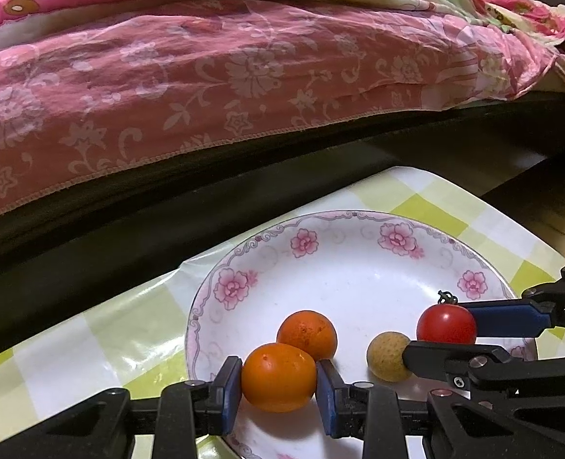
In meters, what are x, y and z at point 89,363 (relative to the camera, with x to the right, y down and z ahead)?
(-0.111, 0.073, 0.175)

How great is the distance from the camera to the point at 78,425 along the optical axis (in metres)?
0.07

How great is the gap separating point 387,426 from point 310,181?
0.23 m

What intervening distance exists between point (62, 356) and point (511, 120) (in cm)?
63.6

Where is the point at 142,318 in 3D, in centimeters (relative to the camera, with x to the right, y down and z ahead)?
(-8.4, 5.1, 19.9)

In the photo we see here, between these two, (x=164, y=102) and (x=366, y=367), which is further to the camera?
(x=164, y=102)

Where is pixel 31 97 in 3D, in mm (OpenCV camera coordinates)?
(-143, -82, 163)

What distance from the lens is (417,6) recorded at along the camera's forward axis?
340 millimetres

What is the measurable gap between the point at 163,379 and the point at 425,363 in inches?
5.23

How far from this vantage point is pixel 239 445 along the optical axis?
119 millimetres

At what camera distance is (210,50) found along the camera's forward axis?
21.4 cm

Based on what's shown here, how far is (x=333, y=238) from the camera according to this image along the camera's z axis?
233 millimetres

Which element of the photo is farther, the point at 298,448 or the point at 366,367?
the point at 366,367

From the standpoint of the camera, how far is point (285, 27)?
24.2 centimetres

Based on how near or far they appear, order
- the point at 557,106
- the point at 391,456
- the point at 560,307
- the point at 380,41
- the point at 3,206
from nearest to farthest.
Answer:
the point at 391,456 < the point at 560,307 < the point at 3,206 < the point at 380,41 < the point at 557,106

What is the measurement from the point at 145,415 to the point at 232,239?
17.0 centimetres

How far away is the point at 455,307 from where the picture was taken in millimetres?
156

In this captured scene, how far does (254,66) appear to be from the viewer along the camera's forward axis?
231 mm

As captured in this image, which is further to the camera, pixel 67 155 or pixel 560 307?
pixel 67 155

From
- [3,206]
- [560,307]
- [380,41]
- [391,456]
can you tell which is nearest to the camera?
[391,456]

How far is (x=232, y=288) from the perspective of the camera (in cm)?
19.9

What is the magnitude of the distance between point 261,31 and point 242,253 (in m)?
0.16

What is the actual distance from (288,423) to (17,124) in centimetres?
21.6
